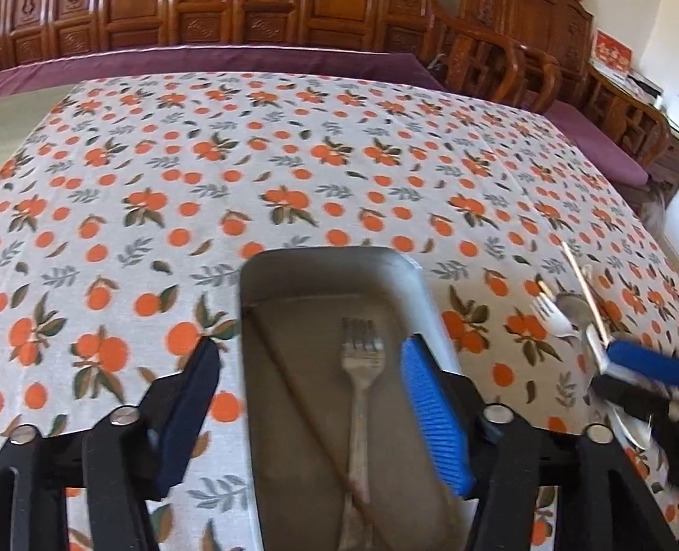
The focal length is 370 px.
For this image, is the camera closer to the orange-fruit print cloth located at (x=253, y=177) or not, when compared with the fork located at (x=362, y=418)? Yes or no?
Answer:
no
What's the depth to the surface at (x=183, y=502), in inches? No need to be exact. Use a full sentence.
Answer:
From the lens, the surface at (x=183, y=502) is about 7 inches away.
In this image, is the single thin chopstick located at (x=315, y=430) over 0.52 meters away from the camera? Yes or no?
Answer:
no
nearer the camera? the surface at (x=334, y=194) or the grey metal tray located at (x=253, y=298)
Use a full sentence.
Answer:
Between the grey metal tray located at (x=253, y=298) and the surface at (x=334, y=194), the nearer to the camera turns out to be the grey metal tray located at (x=253, y=298).
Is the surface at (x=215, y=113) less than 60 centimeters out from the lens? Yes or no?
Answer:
yes
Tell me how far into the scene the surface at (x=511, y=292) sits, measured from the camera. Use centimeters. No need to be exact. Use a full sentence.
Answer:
Relative to the camera, the surface at (x=511, y=292) sits at a depth of 33 centimeters.
